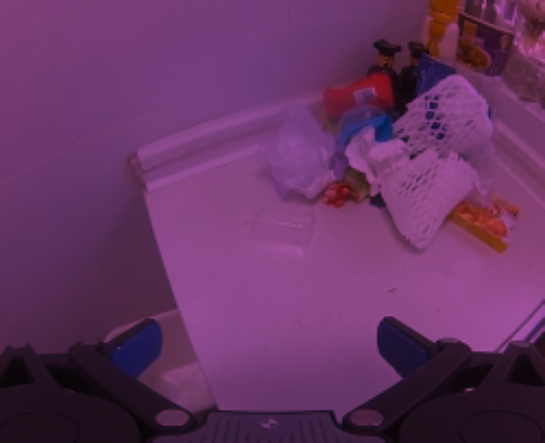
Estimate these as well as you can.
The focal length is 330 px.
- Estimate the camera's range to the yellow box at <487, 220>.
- Approximately 38.4 centimeters.
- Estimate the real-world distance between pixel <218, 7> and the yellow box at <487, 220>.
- Approximately 44.4 centimeters.
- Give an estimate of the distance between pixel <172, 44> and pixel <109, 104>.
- Approximately 11.0 centimeters.
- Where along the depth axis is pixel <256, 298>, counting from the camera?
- Approximately 38.8 centimeters.
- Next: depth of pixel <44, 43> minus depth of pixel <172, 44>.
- Approximately -8.4 centimeters.
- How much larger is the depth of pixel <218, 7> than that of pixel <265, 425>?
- Approximately 29.5 centimeters.
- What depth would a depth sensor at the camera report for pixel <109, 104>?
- Approximately 37.2 centimeters.
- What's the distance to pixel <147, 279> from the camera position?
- Approximately 62.1 centimeters.
